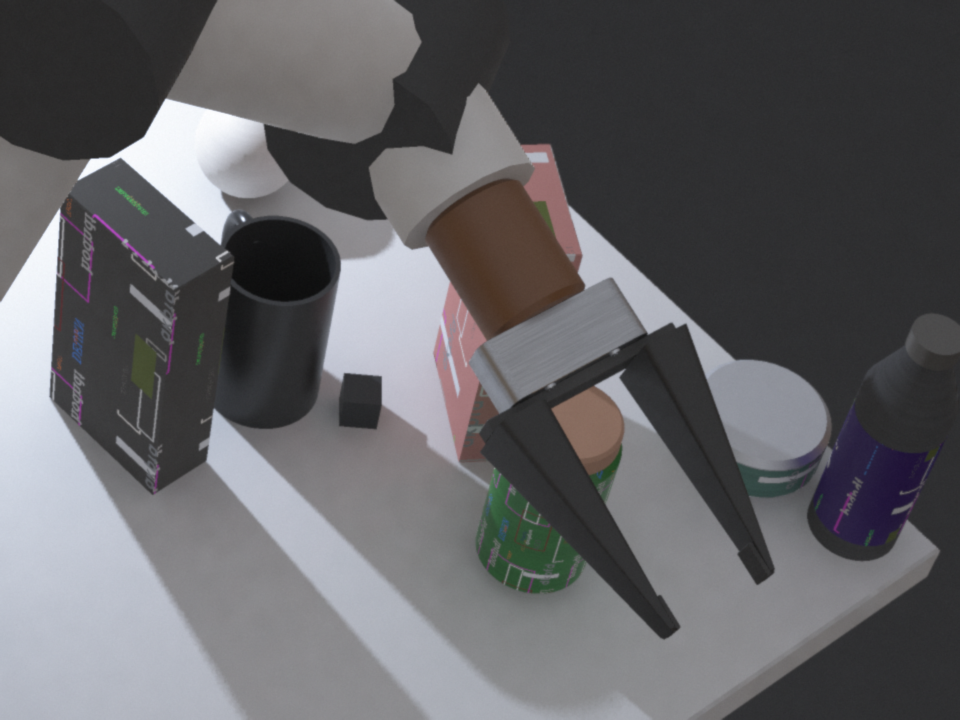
(1) Give me the depth of the bottle at (888, 444).
1. 8.6 feet
2. 16.5 feet
3. 4.5 feet
Solution: 3
(2) Is the can at (771, 425) farther from the camera than the point at (530, 379)?
1. Yes
2. No
Solution: 1
(3) In three-dimensional space, how far apart are the bottle at (888, 444) and the mug at (275, 333)?
1. 0.5 feet
2. 1.1 feet
3. 2.4 feet
Solution: 2
(4) Is the point at (165, 349) in front of the point at (246, 123), as seen from the camera?
1. No
2. Yes
Solution: 2
(5) Is it more than 8.8 feet from the camera to the mug at (275, 333)?
1. Yes
2. No
Solution: 2
(6) Would the point at (638, 628) be farther from the viewpoint than the point at (107, 46)?
1. Yes
2. No
Solution: 1
(7) the point at (836, 233) further than 4.1 feet from cam
1. Yes
2. No
Solution: 1
(8) What is the depth value of the cube at (360, 401)?
1. 4.7 feet
2. 2.2 feet
Solution: 1
